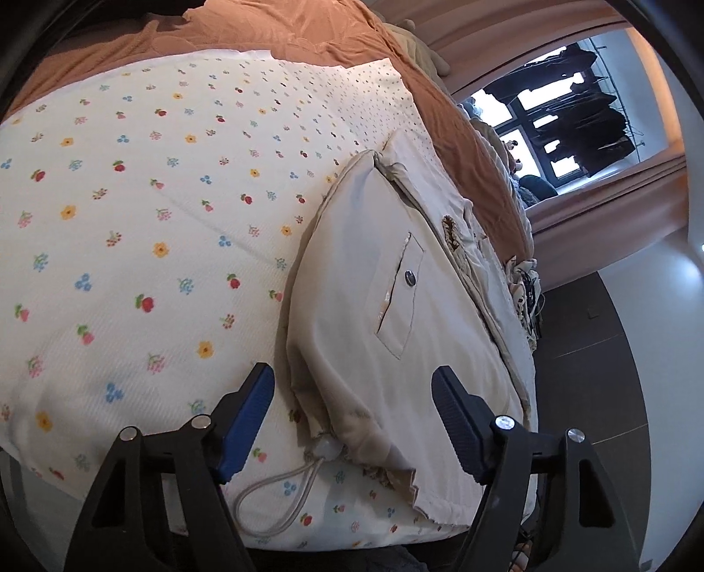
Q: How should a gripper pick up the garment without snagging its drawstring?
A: Pinch the fabric away from the cord.
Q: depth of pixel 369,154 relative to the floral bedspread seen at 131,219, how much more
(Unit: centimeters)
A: about 16.7 centimetres
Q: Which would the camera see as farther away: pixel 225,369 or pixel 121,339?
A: pixel 225,369
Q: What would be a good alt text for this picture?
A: A robot gripper's two fingers reach toward clothing laid out on a patterned bed.
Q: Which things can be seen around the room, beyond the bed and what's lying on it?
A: There are pinkish curtains, a window, dark clothes hanging in front of it, dark panels and a pale wall.
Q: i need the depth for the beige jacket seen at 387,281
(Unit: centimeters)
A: about 19.5 centimetres
